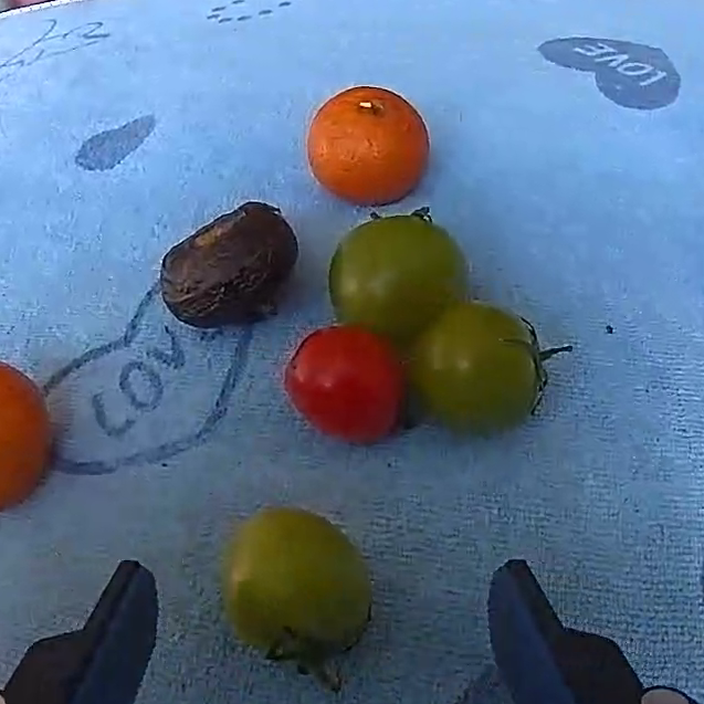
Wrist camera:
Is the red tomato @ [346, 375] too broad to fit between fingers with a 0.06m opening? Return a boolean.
False
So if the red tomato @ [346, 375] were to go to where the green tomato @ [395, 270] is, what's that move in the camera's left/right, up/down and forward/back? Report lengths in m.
0.012 right, then 0.025 up, then 0.009 forward
